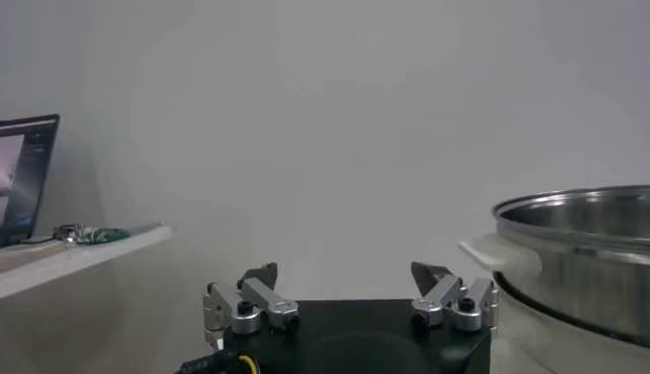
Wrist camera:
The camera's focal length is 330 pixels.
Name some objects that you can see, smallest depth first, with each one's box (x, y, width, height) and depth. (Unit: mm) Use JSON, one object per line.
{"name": "stainless steel pot", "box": [493, 186, 157, 161], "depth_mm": 235}
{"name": "black laptop", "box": [0, 115, 60, 132], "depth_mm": 646}

